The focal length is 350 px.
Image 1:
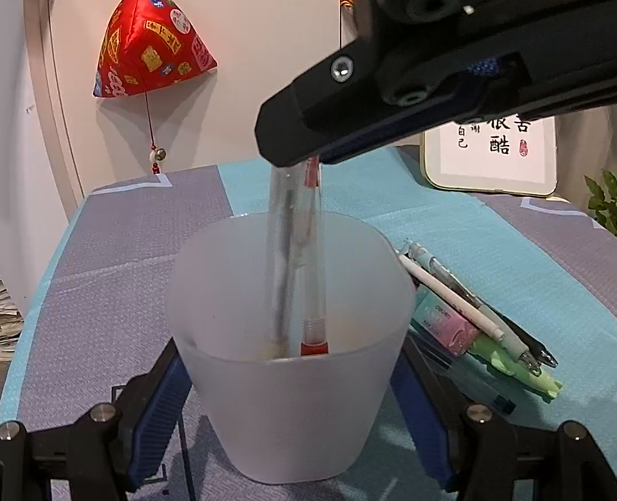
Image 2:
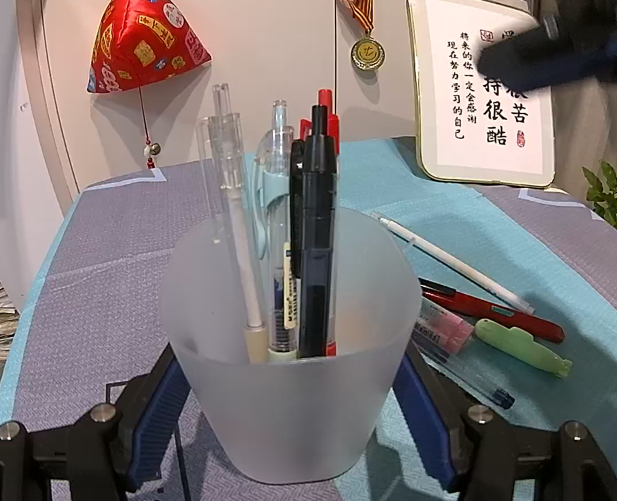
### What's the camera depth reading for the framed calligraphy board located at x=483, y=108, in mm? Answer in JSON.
{"result_mm": 347}

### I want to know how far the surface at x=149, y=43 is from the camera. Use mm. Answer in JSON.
{"result_mm": 368}

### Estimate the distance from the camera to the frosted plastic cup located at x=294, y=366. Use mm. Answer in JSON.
{"result_mm": 74}

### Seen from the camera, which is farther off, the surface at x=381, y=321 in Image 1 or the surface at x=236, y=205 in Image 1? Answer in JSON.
{"result": "surface at x=236, y=205 in Image 1"}

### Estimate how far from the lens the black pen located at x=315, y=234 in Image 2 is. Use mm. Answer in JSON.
{"result_mm": 106}

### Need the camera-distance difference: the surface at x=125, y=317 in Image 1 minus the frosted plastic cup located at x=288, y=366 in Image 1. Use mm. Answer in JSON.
{"result_mm": 130}

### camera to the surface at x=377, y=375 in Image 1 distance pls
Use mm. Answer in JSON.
{"result_mm": 92}

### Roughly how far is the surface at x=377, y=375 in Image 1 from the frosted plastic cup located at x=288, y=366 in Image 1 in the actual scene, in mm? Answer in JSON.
{"result_mm": 30}

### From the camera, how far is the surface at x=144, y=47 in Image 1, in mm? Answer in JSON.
{"result_mm": 359}

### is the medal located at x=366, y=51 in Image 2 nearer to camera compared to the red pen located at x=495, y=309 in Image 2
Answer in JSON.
{"result": false}

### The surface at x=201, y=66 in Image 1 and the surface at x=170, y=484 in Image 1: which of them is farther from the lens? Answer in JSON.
{"result": "surface at x=201, y=66 in Image 1"}

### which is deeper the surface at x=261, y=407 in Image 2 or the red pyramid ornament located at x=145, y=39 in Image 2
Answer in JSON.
{"result": "red pyramid ornament located at x=145, y=39 in Image 2"}

